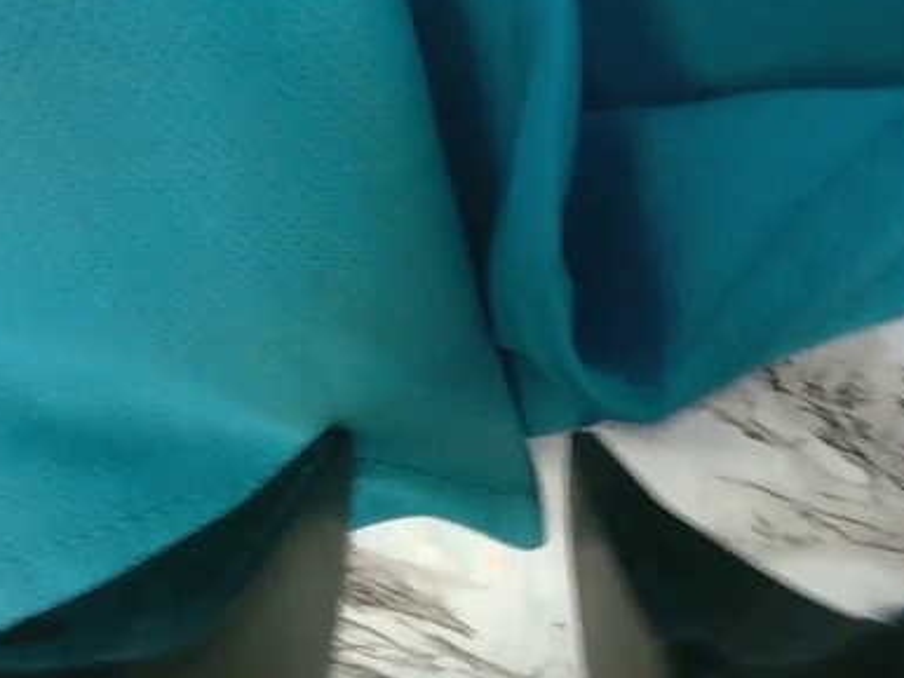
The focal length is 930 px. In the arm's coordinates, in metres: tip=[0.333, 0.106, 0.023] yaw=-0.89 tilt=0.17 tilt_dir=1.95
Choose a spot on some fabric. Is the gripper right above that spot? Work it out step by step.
Fabric: at (203, 113)
Where the gripper would land: (457, 452)
Offset right in the image ≈ -0.023 m
Offset up in the image ≈ 0.067 m
Image right, in the arm's axes = (cos(yaw), sin(yaw)) = (cos(-0.89), sin(-0.89)) = (0.629, -0.777)
Image up, in the arm's axes = (-sin(yaw), cos(yaw)) = (0.777, 0.629)
Move = offset right * image right + offset up * image up = -0.023 * (0.629, -0.777) + 0.067 * (0.777, 0.629) = (0.038, 0.060) m
New position = tip + move = (0.333, 0.106) + (0.038, 0.060) = (0.371, 0.166) m
Distance to move = sqrt(0.038^2 + 0.060^2) = 0.071 m
Lined up (within 0.02 m)? 0.071 >= 0.02, so no
